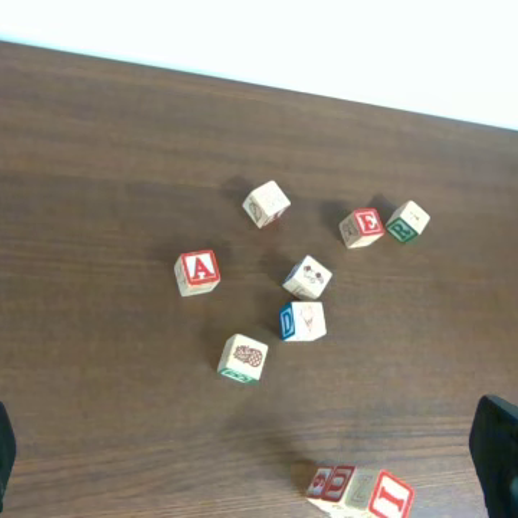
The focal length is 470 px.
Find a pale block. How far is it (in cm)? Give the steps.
Pixel: (307, 281)
Edge pixels: (297, 295), (319, 263)
Apparent size = √((319 − 297)² + (295 − 263)²) = 39 px
Physical size ≈ 3.7 cm
Distance = focal length × physical size / apparent size = 470 × 3.7 / 39 = 44.6 cm
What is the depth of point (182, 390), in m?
0.39
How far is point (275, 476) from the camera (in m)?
0.39
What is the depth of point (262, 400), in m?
0.41
